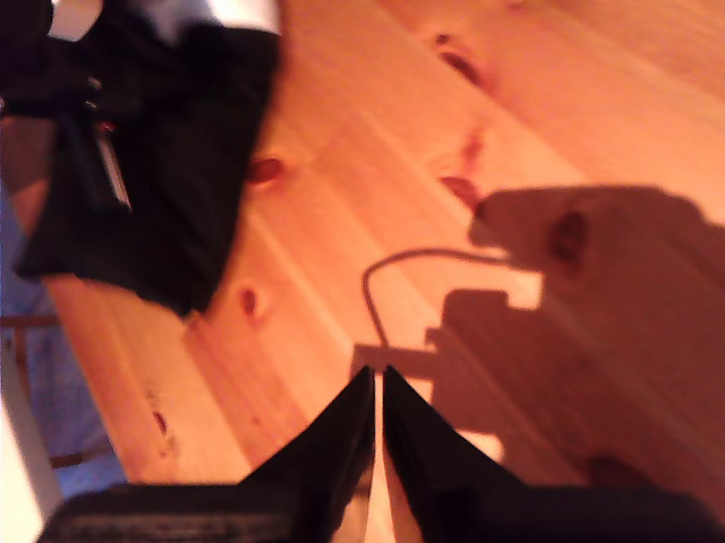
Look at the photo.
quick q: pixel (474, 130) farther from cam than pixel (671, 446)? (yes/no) yes
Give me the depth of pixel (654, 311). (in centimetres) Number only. 22.3
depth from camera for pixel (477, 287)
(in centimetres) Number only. 25.9
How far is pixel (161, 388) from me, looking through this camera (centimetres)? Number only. 34.2
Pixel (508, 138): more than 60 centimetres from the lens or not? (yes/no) no
